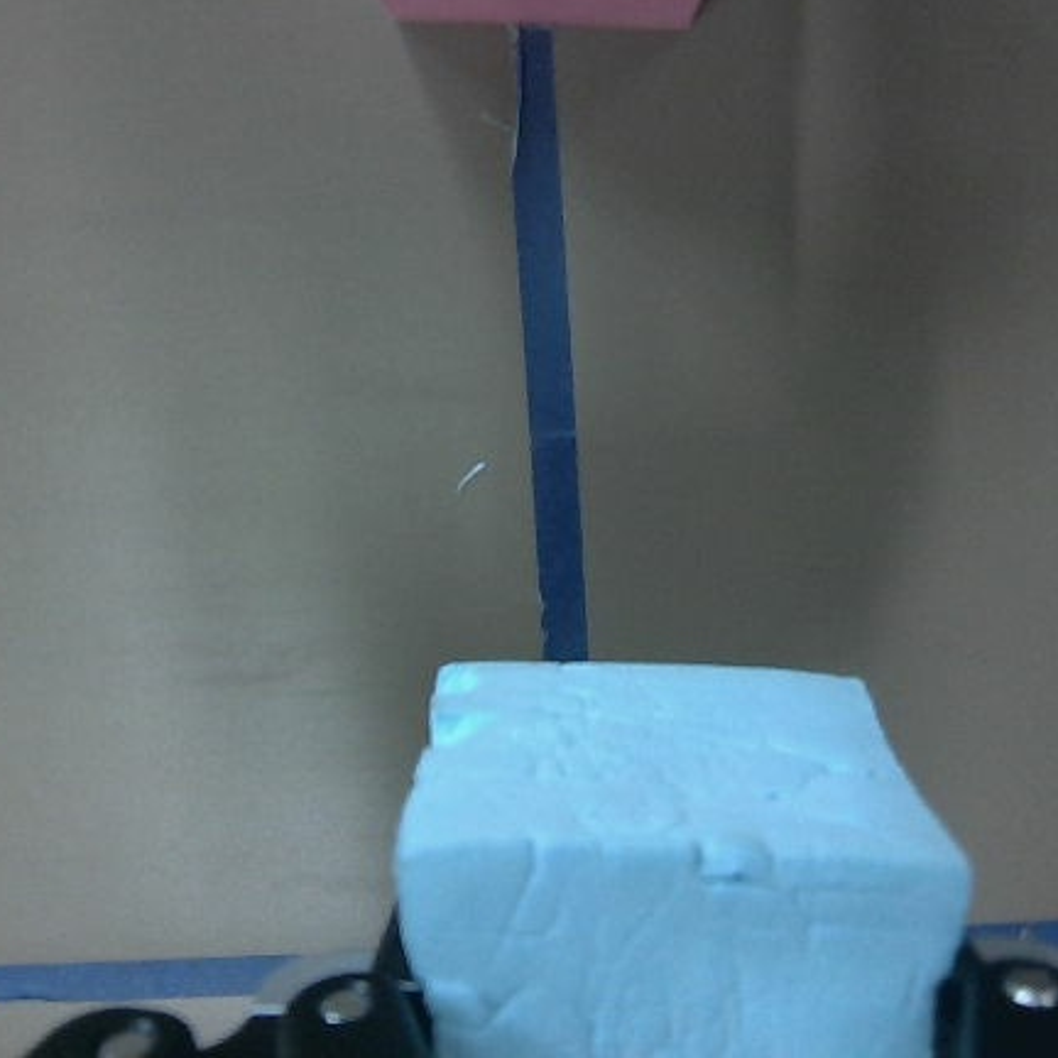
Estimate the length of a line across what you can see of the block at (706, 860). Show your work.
Actual size ≈ 5.8 cm
Edges: (395, 860), (966, 860)
Size in pixels = 966 - 395 = 571 px
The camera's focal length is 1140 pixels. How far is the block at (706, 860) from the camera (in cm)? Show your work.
Depth = focal length × actual size / size in pixels = 1140 × 5.8 / 571 = 11.6 cm
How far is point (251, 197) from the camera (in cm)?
23.2
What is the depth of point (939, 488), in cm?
24.1
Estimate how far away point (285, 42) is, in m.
0.227
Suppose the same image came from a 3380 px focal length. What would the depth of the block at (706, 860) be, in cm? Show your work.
Depth = focal length × actual size / size in pixels = 3380 × 5.8 / 571 = 34.3 cm
